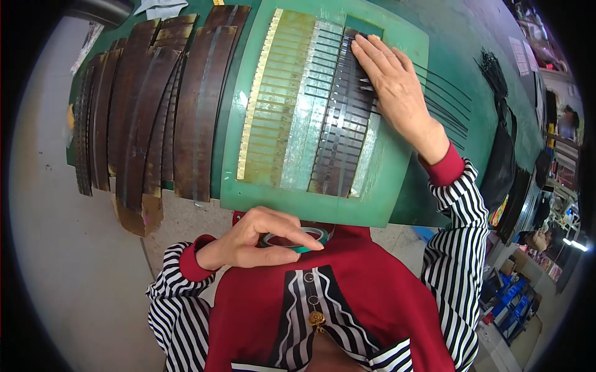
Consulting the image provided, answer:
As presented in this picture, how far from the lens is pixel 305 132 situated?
0.260 meters

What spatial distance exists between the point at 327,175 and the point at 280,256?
5.88 inches

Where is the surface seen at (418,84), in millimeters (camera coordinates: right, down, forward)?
(160, -143, 199)

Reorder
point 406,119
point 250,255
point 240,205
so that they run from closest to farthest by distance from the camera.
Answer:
point 250,255, point 406,119, point 240,205

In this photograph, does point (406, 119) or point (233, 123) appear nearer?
point (406, 119)

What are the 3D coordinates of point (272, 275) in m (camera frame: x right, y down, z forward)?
(-0.035, 0.103, 0.205)

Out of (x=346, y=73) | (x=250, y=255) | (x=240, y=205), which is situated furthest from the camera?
(x=240, y=205)

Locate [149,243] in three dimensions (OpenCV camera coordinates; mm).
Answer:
(-1124, 412, 1025)

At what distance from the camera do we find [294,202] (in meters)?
0.293

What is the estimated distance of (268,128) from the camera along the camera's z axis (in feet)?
0.806

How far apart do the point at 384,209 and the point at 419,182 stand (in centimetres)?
8.8

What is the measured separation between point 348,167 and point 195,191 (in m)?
0.238

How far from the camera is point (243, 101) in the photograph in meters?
0.230

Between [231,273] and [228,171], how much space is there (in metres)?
0.141

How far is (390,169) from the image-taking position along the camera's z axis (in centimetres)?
29.7

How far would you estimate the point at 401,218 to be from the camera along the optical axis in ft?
1.131

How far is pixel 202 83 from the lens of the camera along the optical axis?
8.11 inches

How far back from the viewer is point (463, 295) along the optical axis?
15.3 cm

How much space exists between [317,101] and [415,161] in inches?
7.94

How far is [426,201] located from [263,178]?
31.7 cm

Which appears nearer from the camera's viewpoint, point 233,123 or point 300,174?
point 233,123

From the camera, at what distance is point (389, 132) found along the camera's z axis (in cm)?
27.5

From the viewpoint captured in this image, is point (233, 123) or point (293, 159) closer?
point (233, 123)
